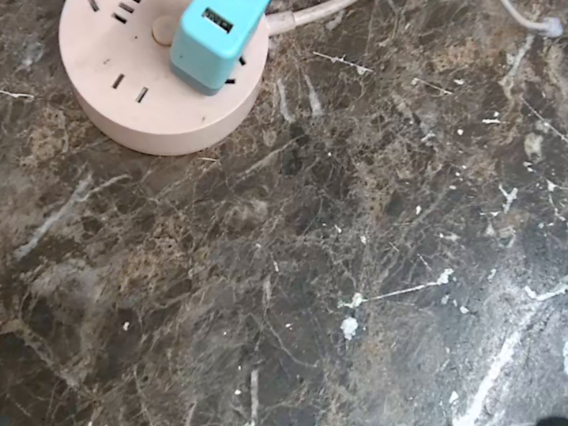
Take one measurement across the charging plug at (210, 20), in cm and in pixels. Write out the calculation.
Real span ≈ 2.7 cm
Edge pixels: (187, 9), (249, 39)
Span in the image = √((249 − 187)² + (39 − 9)²) = 69 px
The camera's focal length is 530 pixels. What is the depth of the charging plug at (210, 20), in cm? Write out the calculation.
Depth = focal length × real span ÷ span in the image = 530 × 2.7 ÷ 69 = 20.7 cm
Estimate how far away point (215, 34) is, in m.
0.208
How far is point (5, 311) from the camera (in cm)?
23.7
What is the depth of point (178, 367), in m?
0.240
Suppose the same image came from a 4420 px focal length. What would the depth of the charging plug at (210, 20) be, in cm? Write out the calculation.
Depth = focal length × real span ÷ span in the image = 4420 × 2.7 ÷ 69 = 173.0 cm
